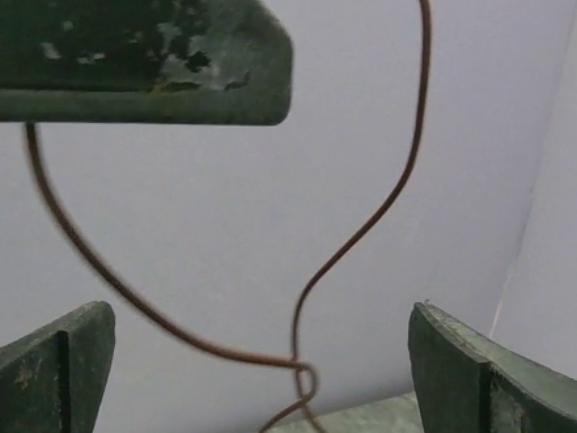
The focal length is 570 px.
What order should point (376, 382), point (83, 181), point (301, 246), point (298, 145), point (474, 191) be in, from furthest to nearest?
point (376, 382) > point (474, 191) > point (301, 246) > point (298, 145) > point (83, 181)

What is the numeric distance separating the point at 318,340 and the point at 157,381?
181 mm

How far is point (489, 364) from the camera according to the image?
0.315 feet

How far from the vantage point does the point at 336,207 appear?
0.57 meters

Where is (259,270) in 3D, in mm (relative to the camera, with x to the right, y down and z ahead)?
(-29, 54, 564)

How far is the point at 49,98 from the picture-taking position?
72mm

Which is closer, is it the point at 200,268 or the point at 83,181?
the point at 83,181

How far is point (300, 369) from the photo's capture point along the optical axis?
25.26 inches

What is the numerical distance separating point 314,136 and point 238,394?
0.30 meters

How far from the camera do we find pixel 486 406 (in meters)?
0.09

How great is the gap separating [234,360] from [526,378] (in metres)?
0.53

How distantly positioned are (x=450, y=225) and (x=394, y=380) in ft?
0.69

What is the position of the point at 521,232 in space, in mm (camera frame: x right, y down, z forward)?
(280, 20, 685)

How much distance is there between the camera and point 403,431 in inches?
24.75

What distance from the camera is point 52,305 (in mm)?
496

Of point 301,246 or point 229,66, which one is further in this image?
point 301,246

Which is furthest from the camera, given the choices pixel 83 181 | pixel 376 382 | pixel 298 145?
pixel 376 382

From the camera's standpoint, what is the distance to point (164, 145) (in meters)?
0.47

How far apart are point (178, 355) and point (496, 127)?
40.6 cm

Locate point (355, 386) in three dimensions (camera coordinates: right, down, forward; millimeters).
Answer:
(81, 208, 684)

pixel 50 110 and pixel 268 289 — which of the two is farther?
pixel 268 289

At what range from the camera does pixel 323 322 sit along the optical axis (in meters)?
0.62

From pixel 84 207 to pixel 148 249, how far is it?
68 mm
